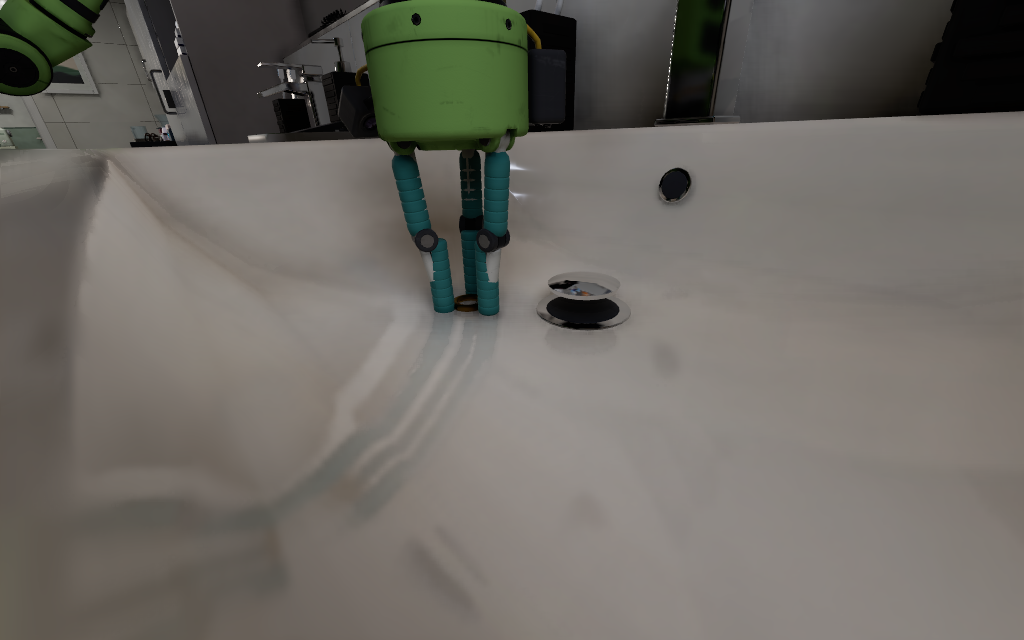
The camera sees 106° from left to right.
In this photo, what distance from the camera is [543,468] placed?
0.393 ft

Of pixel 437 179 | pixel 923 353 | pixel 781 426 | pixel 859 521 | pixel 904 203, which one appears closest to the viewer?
pixel 859 521

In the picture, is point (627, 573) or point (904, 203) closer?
point (627, 573)

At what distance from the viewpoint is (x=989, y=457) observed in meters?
0.109

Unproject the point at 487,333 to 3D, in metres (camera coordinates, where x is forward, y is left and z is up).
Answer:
(0.227, 0.014, -0.008)

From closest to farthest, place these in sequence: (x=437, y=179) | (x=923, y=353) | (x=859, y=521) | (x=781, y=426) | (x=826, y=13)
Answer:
(x=859, y=521) < (x=781, y=426) < (x=923, y=353) < (x=826, y=13) < (x=437, y=179)

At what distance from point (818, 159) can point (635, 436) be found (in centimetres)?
21.1

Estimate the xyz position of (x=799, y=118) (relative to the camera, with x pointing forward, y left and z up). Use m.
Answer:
(0.328, -0.241, 0.169)

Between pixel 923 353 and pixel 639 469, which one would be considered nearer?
pixel 639 469

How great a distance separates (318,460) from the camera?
0.245ft

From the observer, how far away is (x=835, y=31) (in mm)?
297

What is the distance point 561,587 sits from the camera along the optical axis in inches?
3.21

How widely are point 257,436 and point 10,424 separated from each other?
1.88 inches

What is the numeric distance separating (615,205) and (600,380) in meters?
0.201

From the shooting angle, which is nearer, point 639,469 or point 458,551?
point 458,551

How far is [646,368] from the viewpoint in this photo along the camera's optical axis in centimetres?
18.8

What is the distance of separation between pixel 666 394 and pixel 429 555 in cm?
12.8

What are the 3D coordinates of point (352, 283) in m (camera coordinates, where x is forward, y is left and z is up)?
(0.284, 0.116, 0.026)

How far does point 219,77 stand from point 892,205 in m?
1.510

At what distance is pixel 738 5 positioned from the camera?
277mm

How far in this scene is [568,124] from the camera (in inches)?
17.36

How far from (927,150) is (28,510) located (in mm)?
309

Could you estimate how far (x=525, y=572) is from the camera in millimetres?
84
